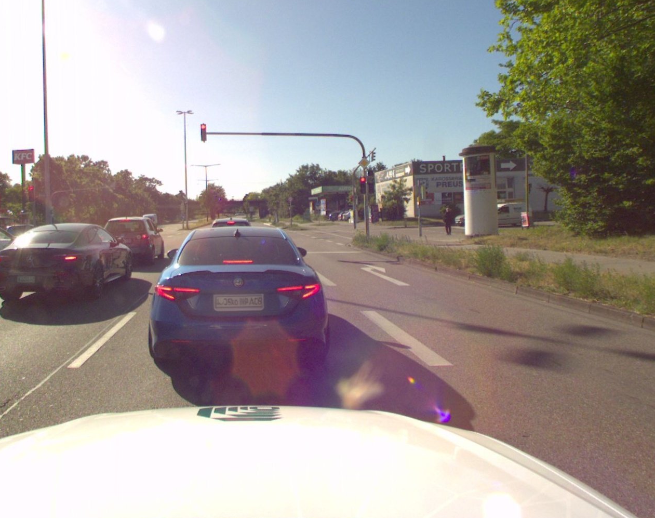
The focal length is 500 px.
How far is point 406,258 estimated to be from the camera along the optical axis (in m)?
17.0

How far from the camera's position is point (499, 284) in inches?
449

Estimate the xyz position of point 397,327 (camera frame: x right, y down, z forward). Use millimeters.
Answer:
(852, 891, 7223)

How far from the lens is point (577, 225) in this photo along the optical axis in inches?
682

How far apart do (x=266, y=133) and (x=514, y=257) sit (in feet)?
45.6

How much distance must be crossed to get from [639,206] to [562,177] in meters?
2.34

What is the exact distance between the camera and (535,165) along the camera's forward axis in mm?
17963

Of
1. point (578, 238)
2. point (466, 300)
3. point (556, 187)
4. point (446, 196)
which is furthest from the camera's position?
point (446, 196)

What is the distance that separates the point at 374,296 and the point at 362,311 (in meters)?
1.58

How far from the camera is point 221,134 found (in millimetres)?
23858

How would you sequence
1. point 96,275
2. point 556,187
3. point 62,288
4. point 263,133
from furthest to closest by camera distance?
point 263,133 > point 556,187 > point 96,275 > point 62,288

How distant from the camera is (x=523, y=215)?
3463 centimetres

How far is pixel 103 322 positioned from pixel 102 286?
259 centimetres

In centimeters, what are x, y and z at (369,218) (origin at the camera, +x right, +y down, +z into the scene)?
(455, -515, 6454)

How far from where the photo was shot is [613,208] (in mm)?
16145

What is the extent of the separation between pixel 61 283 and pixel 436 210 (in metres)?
52.7

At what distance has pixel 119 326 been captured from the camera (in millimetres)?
6682

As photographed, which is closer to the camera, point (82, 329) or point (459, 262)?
point (82, 329)

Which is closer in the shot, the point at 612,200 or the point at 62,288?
the point at 62,288

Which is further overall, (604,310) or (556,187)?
(556,187)

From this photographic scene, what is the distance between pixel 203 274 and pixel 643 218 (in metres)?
15.2

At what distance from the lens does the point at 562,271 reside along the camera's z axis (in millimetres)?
9753

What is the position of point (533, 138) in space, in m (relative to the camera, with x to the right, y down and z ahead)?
(6.85, -4.20, 18.84)
